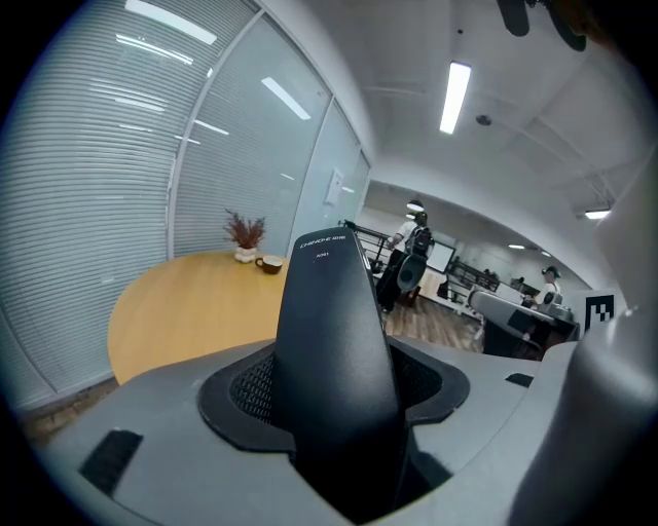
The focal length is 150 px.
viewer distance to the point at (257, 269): 0.73 metres
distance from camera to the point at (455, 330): 2.03 metres
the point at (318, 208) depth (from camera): 1.79 metres
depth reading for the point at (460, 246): 3.91 metres
